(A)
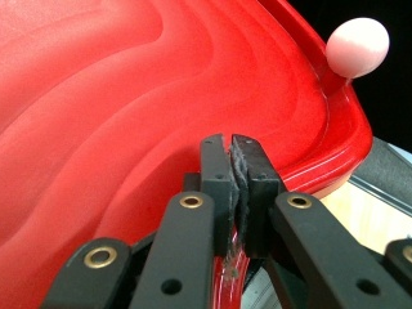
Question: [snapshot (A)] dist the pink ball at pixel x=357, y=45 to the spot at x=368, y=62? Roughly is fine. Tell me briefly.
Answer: roughly 12 millimeters

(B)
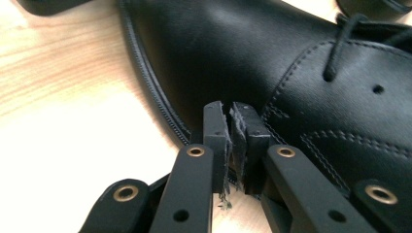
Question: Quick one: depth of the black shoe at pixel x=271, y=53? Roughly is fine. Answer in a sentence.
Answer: I'd say 97 millimeters.

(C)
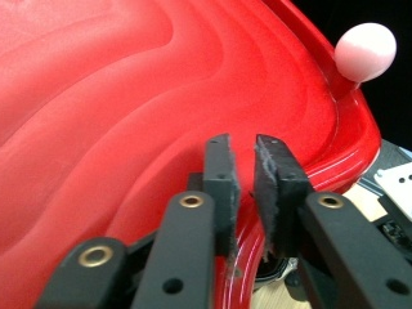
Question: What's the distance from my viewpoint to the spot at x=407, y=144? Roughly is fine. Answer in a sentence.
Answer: I'd estimate 1139 millimeters.

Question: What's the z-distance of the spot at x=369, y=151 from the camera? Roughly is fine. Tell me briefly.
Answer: Close to 136 millimeters.

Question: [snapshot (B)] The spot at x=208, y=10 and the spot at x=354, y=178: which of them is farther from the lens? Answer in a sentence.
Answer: The spot at x=208, y=10 is the farther one.

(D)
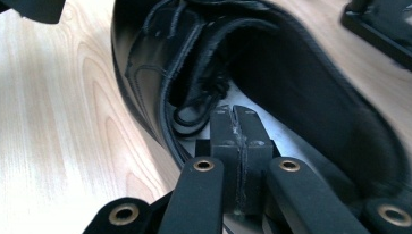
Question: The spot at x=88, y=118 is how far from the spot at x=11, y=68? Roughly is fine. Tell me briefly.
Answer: Looks like 142 millimeters.

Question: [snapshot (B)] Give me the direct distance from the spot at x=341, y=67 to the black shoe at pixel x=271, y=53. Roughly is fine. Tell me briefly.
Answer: Looks like 29 millimeters.

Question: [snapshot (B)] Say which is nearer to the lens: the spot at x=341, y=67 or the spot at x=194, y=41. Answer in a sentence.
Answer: The spot at x=341, y=67 sits closer.

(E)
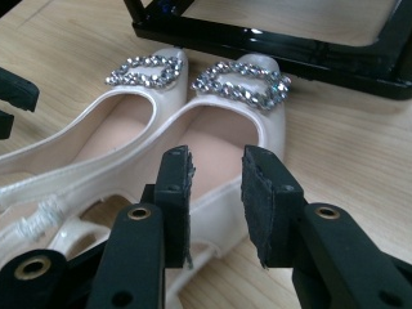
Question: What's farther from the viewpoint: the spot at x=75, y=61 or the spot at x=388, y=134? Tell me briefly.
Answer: Looks like the spot at x=75, y=61.

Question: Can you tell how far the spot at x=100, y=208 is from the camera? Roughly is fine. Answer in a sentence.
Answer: That's 203 millimeters.

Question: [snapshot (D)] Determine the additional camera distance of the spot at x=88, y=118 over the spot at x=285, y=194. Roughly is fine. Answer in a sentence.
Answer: The spot at x=88, y=118 sits 165 millimeters further back.

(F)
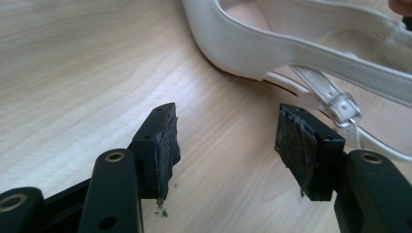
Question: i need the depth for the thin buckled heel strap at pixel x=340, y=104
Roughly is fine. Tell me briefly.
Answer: Looks like 104 millimeters.

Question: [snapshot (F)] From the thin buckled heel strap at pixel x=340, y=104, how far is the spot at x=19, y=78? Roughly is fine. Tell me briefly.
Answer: ~179 millimeters

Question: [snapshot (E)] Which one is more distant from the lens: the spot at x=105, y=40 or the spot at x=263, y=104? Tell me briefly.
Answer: Probably the spot at x=105, y=40.

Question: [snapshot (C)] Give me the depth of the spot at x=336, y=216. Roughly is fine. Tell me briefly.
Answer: Looks like 63 millimeters.

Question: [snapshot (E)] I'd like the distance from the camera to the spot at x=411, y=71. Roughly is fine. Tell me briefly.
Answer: Around 175 millimeters.

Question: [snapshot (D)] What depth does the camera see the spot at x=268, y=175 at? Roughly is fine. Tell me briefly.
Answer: 70 millimeters or so.

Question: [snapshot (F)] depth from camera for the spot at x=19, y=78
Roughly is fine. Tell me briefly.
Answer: 124 millimeters.

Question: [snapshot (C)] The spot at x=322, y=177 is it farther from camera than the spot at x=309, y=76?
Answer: no

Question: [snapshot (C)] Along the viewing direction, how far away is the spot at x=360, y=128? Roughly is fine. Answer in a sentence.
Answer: The camera is 147 millimeters from the spot at x=360, y=128.

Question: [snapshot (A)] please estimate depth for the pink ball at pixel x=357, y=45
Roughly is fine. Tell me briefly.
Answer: Approximately 152 millimeters.

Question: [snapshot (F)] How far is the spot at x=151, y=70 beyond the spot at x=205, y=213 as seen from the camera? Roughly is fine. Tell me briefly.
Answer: Roughly 20 millimeters farther from the camera.

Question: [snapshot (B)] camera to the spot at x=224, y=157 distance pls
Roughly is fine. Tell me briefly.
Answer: Approximately 80 millimeters.

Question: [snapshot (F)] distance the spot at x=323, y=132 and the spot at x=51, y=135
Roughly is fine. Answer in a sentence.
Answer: I get 139 millimeters.

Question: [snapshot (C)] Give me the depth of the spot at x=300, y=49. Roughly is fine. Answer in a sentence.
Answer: The spot at x=300, y=49 sits about 183 millimeters away.

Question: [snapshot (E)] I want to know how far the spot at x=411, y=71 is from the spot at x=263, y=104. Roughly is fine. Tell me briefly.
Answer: About 95 millimeters.

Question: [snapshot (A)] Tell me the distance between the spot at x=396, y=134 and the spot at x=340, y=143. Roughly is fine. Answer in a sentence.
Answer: I'd say 1146 millimeters.

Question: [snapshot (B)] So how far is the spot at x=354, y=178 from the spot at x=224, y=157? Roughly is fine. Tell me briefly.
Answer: 46 millimeters

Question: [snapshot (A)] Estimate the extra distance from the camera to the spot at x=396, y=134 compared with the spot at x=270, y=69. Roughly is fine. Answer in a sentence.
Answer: The spot at x=396, y=134 is farther by 902 millimeters.

